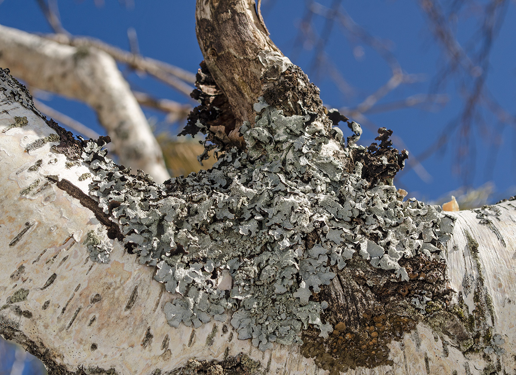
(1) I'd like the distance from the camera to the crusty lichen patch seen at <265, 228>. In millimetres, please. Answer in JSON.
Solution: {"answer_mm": 178}
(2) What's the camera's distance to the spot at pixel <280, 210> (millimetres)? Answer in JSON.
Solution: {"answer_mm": 179}
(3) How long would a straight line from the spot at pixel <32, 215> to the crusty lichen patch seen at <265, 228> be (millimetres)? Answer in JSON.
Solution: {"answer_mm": 91}
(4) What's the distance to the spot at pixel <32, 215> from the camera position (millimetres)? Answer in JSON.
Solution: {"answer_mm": 165}
